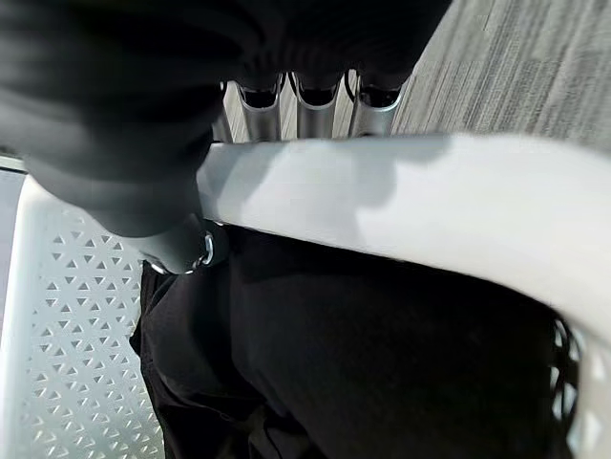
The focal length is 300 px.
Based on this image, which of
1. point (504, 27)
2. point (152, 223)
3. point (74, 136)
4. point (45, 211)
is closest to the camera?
point (74, 136)

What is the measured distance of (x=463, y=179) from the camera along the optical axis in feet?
0.231

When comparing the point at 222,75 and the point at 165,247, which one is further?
the point at 165,247

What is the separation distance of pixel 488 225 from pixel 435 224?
0.035 feet

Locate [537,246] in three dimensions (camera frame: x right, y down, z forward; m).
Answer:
(0.052, 0.000, 0.064)

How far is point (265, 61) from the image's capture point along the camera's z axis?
7.0 centimetres

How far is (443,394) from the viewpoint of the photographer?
92mm

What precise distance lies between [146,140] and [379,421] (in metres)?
0.101

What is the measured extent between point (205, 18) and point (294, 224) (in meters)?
0.054

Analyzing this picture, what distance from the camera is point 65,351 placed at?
0.209 metres

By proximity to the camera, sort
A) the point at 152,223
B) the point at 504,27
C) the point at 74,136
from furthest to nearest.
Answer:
1. the point at 504,27
2. the point at 152,223
3. the point at 74,136

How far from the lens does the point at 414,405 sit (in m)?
0.093

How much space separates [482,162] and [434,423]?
0.076 meters

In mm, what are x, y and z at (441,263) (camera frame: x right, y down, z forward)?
(40, 5, 81)

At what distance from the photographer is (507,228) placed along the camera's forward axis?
0.067 meters

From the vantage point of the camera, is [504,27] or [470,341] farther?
[504,27]

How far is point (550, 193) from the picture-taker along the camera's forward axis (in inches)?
2.44

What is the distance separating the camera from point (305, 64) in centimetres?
7.3

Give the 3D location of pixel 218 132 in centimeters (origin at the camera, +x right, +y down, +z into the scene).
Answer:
(-3.7, -5.7, 15.4)

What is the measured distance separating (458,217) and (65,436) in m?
0.300

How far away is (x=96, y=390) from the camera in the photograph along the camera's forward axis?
0.229 metres

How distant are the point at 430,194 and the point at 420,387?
6.0 cm

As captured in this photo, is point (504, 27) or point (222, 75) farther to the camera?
point (504, 27)
